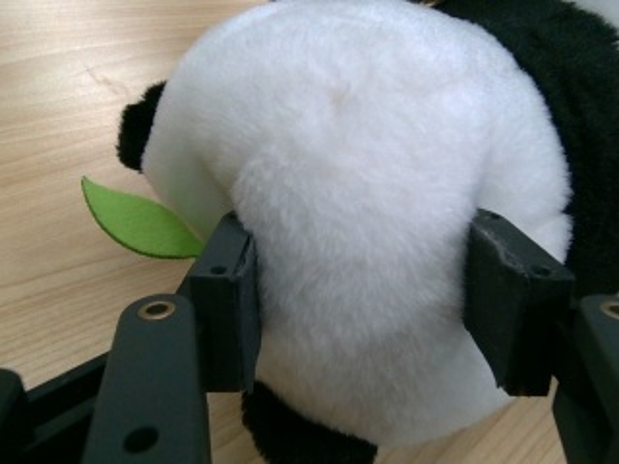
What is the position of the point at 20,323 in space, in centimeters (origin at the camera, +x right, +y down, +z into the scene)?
(-10.0, 3.2, 14.6)

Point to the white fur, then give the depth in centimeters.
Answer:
(353,174), 9.3 centimeters

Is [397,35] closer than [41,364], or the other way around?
[397,35]

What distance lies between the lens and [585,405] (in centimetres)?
6.2

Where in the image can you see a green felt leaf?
(140, 223)

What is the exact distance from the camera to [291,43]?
0.10 metres

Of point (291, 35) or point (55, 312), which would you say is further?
point (55, 312)

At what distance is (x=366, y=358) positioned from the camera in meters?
0.10

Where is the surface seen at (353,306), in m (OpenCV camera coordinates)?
(0.010, 0.017, 0.095)

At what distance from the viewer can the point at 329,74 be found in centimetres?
9.8

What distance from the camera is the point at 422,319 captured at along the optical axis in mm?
96

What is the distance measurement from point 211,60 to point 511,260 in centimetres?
8.5

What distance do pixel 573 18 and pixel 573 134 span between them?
39 millimetres

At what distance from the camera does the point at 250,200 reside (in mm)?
93

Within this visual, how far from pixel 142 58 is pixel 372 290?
0.22 meters

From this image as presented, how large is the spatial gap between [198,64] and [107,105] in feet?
0.44

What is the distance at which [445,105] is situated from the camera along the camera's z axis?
96 mm

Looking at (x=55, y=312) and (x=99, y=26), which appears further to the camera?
(x=99, y=26)

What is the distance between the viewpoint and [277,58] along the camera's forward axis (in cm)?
10.1
